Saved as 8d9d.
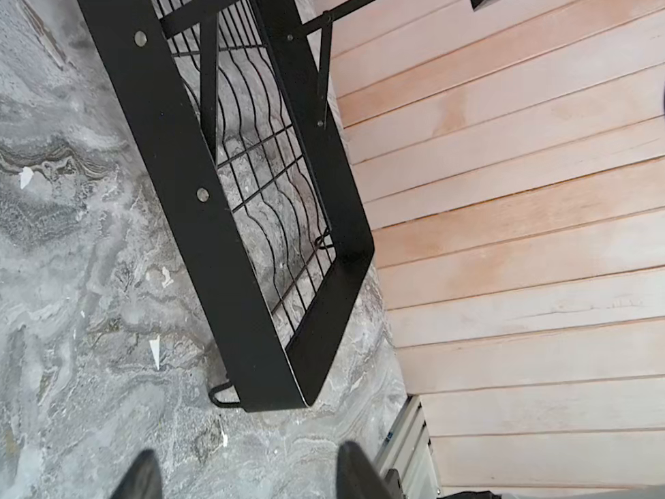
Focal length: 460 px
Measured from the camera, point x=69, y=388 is 232 mm away.
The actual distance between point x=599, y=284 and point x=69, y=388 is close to 763 mm.
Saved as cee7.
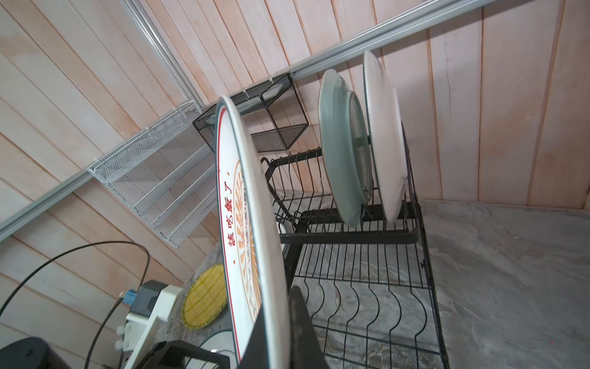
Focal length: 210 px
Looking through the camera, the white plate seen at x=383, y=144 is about 187 mm away.
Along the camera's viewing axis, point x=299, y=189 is 811 mm out.
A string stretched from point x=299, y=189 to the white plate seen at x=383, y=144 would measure 628 mm.
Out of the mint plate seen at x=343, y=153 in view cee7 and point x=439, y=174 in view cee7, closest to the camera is the mint plate seen at x=343, y=153 in view cee7.
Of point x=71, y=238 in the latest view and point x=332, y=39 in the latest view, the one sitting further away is point x=71, y=238 in the latest view.
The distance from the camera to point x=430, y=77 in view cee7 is 382 mm.
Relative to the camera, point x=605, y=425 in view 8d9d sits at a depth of 802 mm.
